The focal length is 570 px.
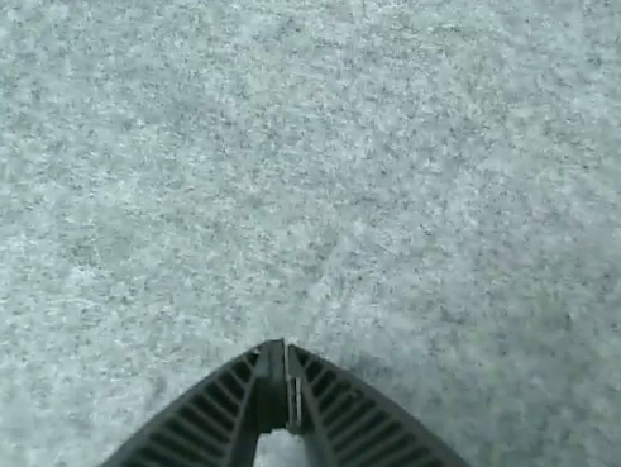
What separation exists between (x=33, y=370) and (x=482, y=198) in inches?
5.69

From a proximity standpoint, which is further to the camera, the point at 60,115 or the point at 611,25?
the point at 611,25

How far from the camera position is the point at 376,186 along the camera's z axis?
0.612 ft

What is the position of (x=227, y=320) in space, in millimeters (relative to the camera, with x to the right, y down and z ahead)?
(-25, 26, 167)

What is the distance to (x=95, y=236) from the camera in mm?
176

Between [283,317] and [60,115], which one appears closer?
[283,317]

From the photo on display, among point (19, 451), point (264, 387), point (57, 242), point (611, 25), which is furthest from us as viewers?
point (611, 25)

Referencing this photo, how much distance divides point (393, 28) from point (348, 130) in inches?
1.91

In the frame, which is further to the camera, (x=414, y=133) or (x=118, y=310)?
(x=414, y=133)

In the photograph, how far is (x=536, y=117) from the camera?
20.1 cm

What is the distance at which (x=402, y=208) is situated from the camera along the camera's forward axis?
184 millimetres

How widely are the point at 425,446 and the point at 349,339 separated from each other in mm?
74

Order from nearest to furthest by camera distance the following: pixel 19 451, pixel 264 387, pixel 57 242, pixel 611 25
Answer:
pixel 264 387
pixel 19 451
pixel 57 242
pixel 611 25

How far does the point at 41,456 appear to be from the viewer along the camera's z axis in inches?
5.89

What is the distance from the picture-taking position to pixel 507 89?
204 mm

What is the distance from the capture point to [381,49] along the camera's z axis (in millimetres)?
209

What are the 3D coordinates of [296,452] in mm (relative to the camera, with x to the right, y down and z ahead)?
(-4, 59, 152)

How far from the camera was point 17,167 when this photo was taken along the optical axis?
0.185 meters

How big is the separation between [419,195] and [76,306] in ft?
0.362

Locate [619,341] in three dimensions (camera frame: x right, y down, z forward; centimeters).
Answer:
(9.3, 3.2, 16.9)

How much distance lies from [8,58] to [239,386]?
0.505 ft

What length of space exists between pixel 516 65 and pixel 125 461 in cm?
18.5

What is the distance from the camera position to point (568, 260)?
0.179m
